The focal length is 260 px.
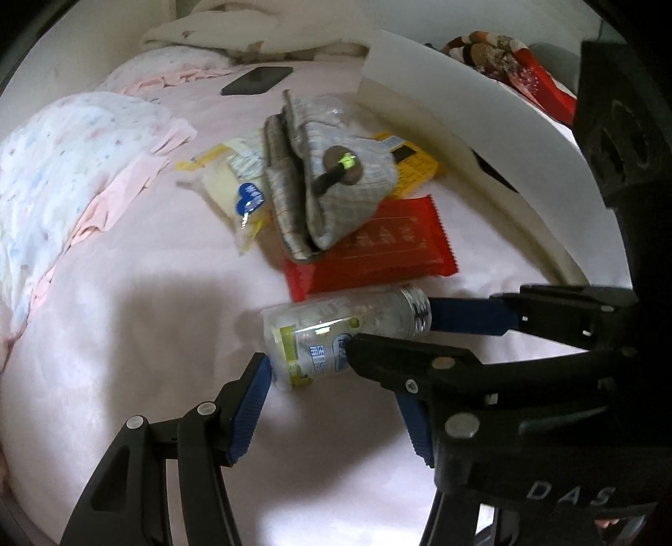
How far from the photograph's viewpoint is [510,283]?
0.543ft

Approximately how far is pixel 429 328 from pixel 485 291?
74 millimetres

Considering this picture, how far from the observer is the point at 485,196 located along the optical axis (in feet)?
0.671

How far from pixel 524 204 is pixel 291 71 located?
0.489 meters

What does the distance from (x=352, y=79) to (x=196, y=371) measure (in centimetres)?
51.6

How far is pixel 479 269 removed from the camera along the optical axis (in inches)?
6.64

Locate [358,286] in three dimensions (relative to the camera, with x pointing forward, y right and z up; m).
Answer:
(0.154, 0.016, 0.003)

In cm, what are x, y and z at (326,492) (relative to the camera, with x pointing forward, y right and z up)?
(9.8, -0.2, -9.8)

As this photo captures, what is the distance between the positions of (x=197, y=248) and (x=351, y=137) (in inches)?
4.87

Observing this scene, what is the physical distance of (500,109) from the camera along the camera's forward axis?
12.7cm

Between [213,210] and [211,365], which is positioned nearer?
[211,365]

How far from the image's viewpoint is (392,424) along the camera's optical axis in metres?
0.117

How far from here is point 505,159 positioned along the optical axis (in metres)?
0.150

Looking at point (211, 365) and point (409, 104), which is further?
point (409, 104)

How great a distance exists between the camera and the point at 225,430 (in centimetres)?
6.4

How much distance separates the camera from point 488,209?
0.204 m

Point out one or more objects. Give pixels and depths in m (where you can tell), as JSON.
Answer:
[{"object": "clear uncapped bottle", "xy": [327, 332]}, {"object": "red packet", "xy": [378, 252], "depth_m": 0.155}, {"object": "floral quilt", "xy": [55, 160]}, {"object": "clear snack bag", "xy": [227, 180]}, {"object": "dark phone", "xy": [256, 80], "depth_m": 0.331}, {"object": "grey checked pouch", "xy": [327, 185], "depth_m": 0.110}]
